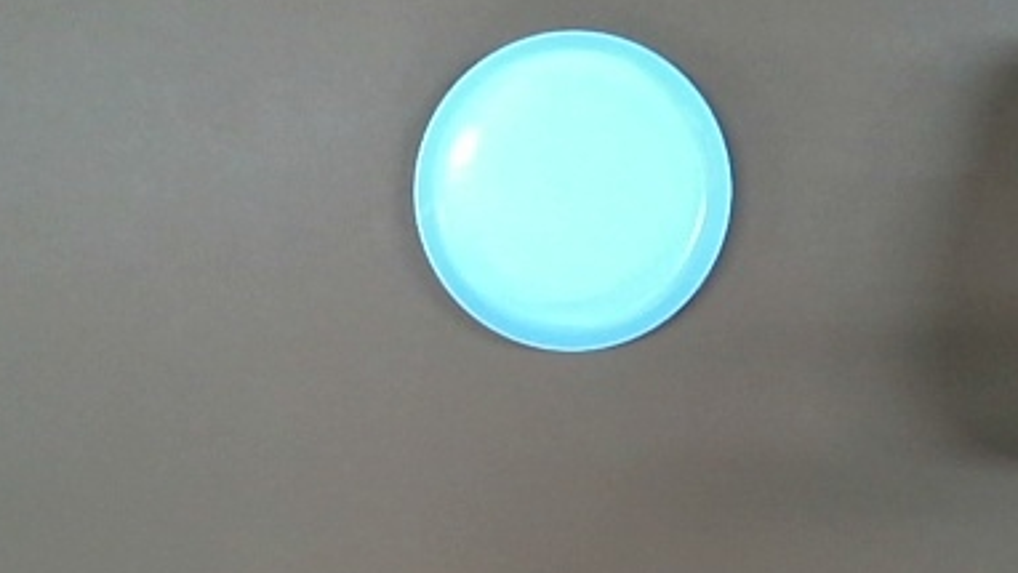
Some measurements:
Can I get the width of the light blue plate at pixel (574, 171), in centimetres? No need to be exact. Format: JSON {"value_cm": 19}
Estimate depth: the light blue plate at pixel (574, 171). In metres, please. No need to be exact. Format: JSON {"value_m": 0.61}
